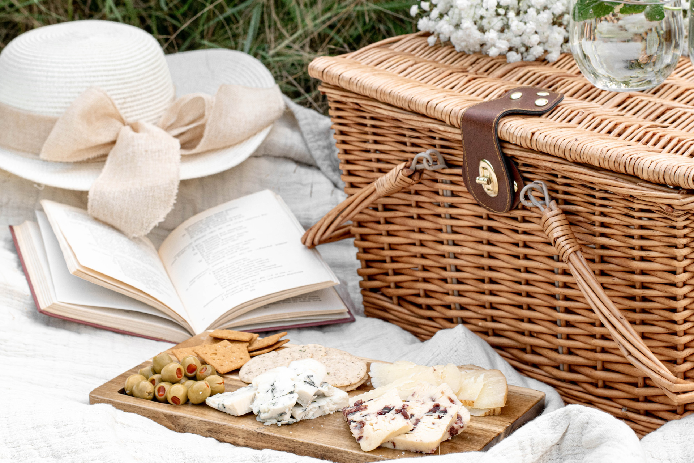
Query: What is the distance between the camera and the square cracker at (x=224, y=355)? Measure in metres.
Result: 0.819 m.
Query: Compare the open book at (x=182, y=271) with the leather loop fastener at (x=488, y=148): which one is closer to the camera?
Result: The leather loop fastener.
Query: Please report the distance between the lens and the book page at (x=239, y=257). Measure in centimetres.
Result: 94.7 cm.
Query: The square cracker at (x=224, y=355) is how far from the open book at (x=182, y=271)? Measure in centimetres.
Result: 16.3 cm.
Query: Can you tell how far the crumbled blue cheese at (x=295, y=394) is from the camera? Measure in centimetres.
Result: 73.2 cm.
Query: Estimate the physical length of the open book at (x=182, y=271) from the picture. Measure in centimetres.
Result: 27.5 cm.
